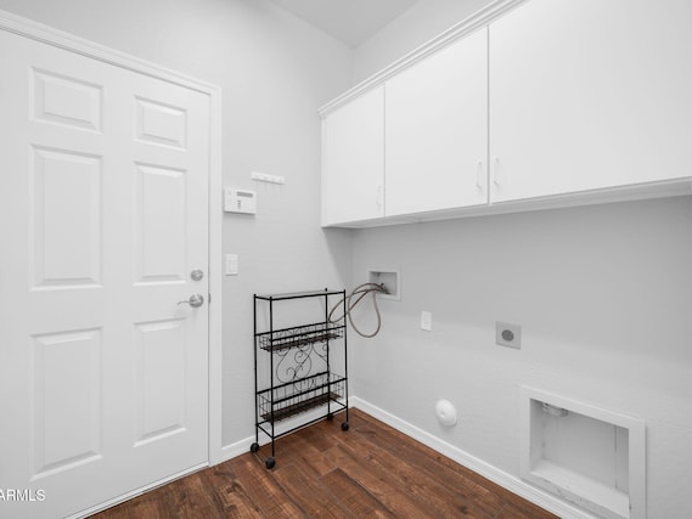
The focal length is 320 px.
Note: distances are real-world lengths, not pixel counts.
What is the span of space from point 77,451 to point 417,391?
1731 millimetres

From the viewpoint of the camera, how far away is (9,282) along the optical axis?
1.25 m

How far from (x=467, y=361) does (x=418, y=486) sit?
2.17 feet

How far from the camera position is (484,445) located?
1658mm

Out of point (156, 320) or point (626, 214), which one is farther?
point (156, 320)

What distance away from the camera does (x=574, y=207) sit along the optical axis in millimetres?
1354

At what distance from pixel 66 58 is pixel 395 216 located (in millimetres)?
1635

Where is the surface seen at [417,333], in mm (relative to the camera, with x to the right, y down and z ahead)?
(451, 466, 2003)

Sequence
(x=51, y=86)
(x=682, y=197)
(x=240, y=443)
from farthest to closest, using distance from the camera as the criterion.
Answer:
(x=240, y=443)
(x=51, y=86)
(x=682, y=197)

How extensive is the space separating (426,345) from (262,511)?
3.86ft

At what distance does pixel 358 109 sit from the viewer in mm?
1931

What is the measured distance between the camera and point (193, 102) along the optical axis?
1.68 m

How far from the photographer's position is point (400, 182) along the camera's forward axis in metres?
1.68

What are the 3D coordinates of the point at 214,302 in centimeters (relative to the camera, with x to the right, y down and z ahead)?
(-72, 23, 176)

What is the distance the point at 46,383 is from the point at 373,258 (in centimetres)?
179

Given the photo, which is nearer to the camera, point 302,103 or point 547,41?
point 547,41

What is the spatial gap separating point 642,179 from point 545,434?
1.23 m

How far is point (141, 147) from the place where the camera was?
1.53 m

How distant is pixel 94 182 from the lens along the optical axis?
141 cm

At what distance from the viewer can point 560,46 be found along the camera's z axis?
111 centimetres

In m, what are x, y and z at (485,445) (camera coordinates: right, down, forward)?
(0.73, 0.96, 1.65)

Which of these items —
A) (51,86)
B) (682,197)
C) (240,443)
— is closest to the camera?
(682,197)

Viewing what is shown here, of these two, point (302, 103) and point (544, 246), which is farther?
point (302, 103)
